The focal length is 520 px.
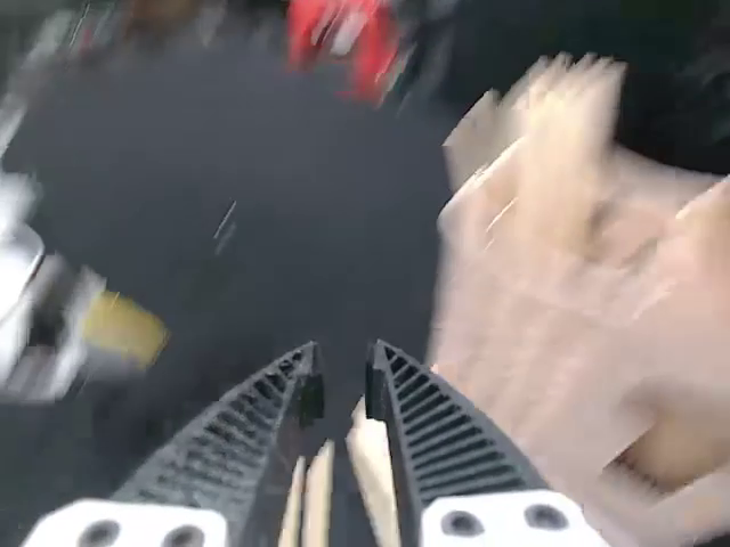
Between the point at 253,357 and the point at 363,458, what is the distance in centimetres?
8.8

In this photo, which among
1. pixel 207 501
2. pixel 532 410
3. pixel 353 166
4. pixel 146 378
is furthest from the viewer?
pixel 353 166

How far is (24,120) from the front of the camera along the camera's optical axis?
1.482 feet

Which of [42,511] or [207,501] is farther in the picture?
[42,511]

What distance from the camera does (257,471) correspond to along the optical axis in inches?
3.32

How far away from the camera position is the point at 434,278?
35.5 centimetres

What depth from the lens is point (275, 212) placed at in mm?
389

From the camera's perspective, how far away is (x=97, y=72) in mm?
503

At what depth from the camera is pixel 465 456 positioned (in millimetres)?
88

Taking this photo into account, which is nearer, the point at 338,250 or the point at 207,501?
the point at 207,501

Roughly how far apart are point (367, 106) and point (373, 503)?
0.347 meters

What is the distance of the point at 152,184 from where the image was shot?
404 millimetres

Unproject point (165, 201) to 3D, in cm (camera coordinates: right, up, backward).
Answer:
(-14.5, 4.9, -39.3)

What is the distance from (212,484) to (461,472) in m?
0.040

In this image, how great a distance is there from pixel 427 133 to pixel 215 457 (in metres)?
0.411

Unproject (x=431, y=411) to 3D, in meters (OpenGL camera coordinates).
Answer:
(0.014, -0.028, -0.099)

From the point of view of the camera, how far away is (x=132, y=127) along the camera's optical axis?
45.0 centimetres

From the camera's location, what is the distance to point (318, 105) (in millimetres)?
481

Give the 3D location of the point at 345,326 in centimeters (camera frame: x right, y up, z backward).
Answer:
(-0.8, -3.9, -32.7)

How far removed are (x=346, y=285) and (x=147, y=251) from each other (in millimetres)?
140

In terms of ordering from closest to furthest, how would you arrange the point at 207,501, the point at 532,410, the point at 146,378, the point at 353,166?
the point at 207,501
the point at 532,410
the point at 146,378
the point at 353,166

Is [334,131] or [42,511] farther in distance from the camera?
[334,131]

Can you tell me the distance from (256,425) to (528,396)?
145 millimetres
